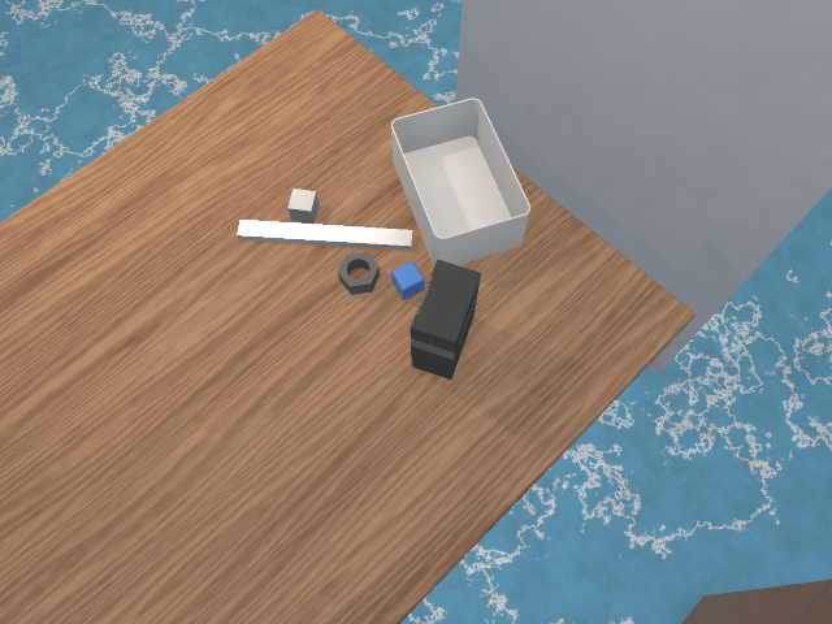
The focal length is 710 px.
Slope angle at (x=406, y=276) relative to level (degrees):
0 deg
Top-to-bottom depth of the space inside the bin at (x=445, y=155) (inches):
2.5 in
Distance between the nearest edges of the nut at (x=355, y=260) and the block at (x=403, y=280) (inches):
0.6 in
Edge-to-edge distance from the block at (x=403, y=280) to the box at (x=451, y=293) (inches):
0.8 in
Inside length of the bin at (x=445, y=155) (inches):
6.2 in
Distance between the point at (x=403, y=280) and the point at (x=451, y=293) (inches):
4.1 in
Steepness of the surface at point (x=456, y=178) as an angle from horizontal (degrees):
0 deg
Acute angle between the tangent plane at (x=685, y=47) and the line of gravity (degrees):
0 deg
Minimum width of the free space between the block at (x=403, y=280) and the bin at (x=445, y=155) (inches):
0.9 in
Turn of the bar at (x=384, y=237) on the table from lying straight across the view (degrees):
4 deg
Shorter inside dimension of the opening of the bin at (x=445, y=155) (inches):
4.0 in
